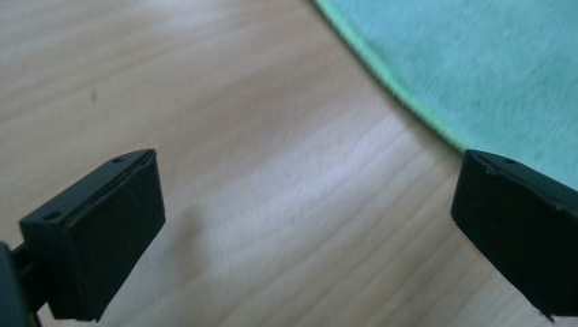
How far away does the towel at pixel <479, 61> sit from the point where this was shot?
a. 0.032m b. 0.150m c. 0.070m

b

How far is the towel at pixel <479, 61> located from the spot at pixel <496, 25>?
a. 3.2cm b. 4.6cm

a

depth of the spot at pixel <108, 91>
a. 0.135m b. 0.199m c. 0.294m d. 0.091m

a

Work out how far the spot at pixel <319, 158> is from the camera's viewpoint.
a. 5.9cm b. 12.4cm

b

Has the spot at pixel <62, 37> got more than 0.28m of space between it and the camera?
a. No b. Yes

a

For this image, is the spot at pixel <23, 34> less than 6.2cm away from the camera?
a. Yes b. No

b

